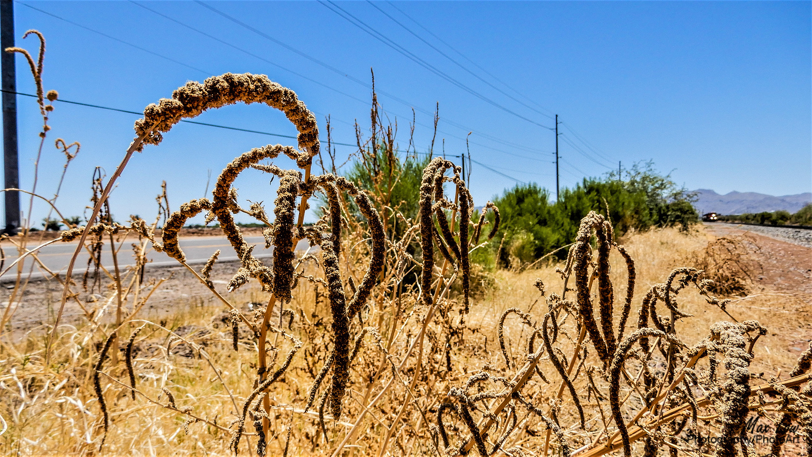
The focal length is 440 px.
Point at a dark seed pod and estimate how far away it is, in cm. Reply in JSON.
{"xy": [336, 329], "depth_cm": 40.7}
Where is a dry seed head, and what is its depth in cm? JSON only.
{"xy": [229, 96], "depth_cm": 40.5}
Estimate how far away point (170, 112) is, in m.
0.38
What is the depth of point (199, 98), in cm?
38.9
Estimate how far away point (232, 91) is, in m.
0.41
